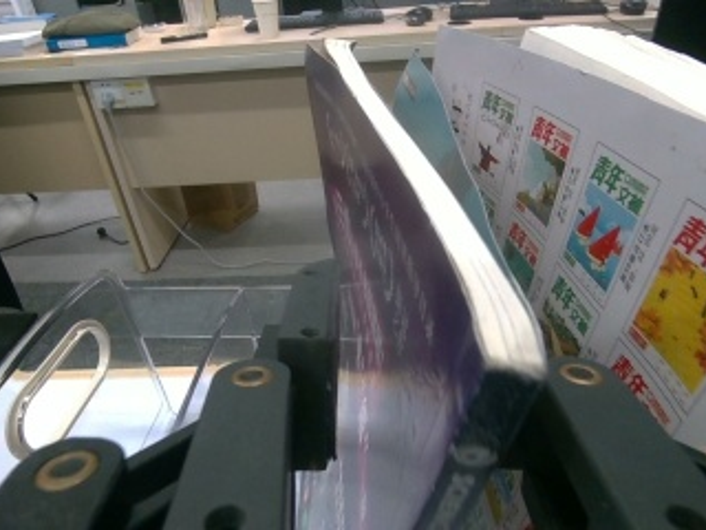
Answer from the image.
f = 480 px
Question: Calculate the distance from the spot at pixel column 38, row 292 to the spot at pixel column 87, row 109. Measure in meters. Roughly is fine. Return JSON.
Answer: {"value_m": 0.68}

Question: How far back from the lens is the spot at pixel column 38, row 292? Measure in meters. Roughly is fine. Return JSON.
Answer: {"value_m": 1.62}

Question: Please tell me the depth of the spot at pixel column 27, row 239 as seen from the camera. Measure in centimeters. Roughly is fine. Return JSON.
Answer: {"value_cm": 194}

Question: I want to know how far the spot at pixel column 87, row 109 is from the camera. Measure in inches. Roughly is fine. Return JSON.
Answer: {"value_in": 53}

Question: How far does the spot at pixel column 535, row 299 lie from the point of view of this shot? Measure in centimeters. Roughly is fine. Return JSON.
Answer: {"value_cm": 15}

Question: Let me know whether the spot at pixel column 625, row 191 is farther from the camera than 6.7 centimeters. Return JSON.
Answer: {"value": true}

